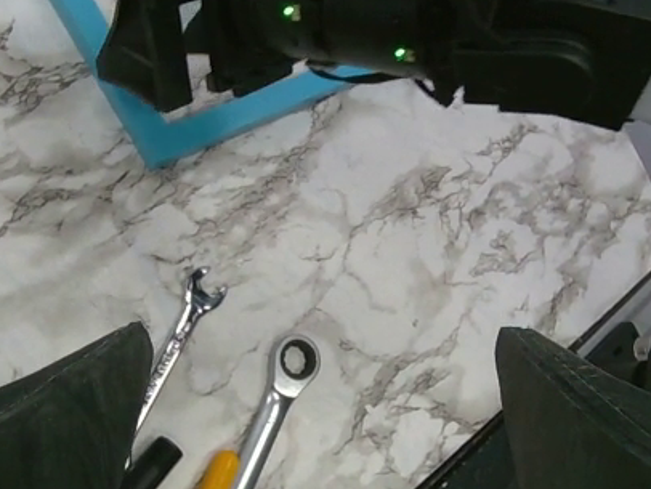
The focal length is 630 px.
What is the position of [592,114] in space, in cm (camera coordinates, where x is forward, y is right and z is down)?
(25.2, 10.9, -5.3)

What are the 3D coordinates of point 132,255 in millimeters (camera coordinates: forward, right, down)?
(417, -126, 8)

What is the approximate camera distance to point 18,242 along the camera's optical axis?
38.6 cm

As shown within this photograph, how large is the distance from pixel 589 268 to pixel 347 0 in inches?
18.76

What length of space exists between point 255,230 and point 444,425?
22.0cm

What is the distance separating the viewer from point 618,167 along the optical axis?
0.712m

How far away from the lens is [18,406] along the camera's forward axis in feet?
0.314

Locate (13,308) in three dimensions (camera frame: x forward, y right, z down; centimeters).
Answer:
(37.5, -18.3, 3.8)

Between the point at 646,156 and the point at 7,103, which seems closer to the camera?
the point at 7,103

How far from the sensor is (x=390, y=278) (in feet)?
1.686

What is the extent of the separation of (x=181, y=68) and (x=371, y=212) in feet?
0.770

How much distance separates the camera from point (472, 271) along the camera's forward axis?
0.560 metres

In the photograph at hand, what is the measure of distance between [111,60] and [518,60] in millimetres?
230

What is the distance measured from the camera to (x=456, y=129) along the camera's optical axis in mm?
595

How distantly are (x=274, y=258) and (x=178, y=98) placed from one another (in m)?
0.166

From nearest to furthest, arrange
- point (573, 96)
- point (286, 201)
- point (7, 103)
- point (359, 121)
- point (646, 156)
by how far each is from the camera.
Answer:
point (573, 96) < point (7, 103) < point (286, 201) < point (359, 121) < point (646, 156)

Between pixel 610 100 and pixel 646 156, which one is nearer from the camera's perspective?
pixel 610 100

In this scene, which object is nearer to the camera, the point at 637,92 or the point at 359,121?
the point at 637,92

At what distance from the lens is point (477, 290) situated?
0.557 meters

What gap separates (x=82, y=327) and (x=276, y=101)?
0.707 ft

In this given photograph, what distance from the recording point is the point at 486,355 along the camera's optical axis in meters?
0.543

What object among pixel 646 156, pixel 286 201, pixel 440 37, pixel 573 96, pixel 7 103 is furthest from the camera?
pixel 646 156

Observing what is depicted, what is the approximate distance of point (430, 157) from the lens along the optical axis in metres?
0.569
